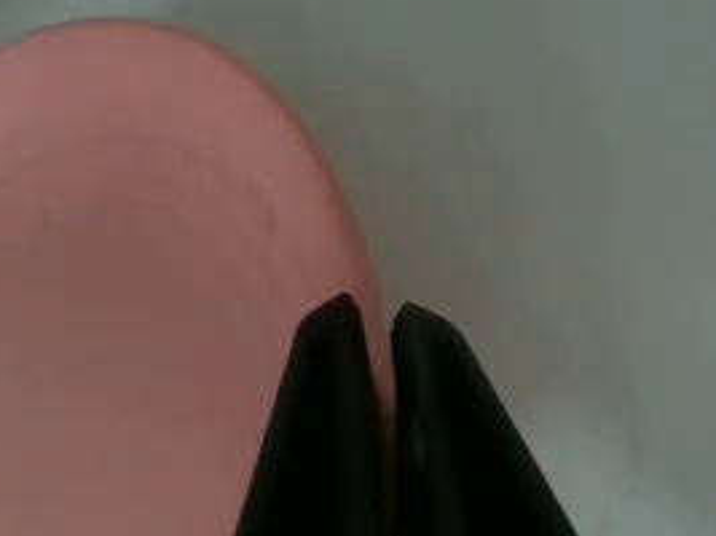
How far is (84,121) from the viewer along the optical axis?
0.528 feet

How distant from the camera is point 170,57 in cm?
14.9

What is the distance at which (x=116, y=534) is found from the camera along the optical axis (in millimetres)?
148

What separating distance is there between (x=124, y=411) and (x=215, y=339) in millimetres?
23

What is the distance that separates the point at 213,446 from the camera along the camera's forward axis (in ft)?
0.468

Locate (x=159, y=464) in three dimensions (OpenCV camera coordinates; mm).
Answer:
(-34, 34, 147)

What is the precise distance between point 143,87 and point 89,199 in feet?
0.076

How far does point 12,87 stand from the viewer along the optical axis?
0.553 feet

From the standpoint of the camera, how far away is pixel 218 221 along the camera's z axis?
0.145m

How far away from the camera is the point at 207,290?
14.7 centimetres

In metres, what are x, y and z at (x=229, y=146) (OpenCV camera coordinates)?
(-0.021, -0.019, 0.143)

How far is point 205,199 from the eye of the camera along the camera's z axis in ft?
0.482

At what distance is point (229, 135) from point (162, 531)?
6.7 centimetres

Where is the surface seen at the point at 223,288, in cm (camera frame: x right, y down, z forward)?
(-2.2, 0.4, 14.5)

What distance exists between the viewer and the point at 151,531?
0.476ft

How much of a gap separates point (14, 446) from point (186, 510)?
4.0 cm
